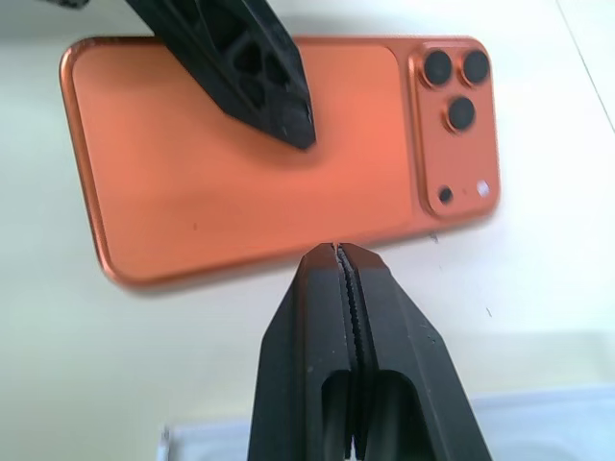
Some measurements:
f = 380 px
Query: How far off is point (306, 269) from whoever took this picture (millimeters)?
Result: about 78mm
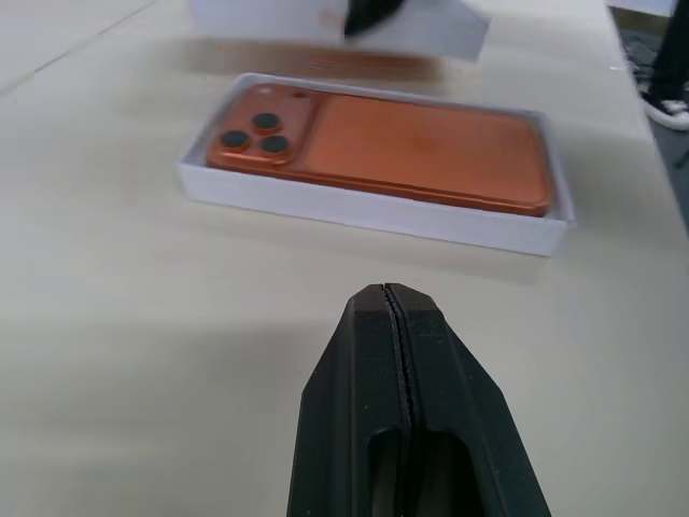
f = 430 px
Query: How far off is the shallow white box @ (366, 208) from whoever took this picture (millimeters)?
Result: about 192mm
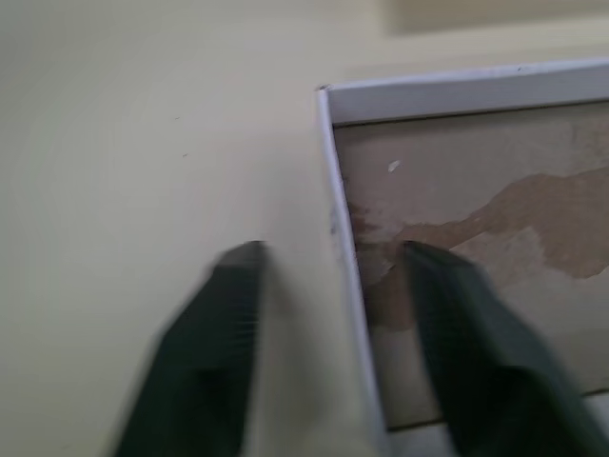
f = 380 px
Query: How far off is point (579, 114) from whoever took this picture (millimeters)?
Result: about 123mm
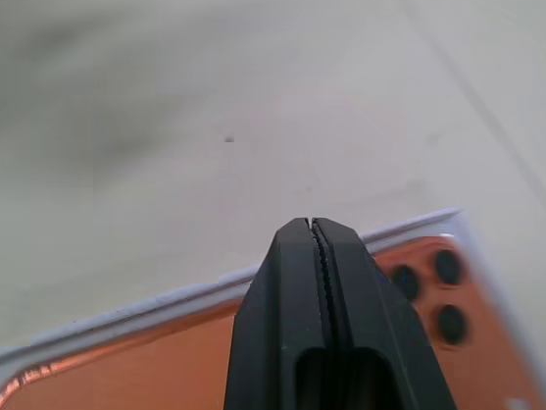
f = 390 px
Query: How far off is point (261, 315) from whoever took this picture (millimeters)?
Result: about 64mm
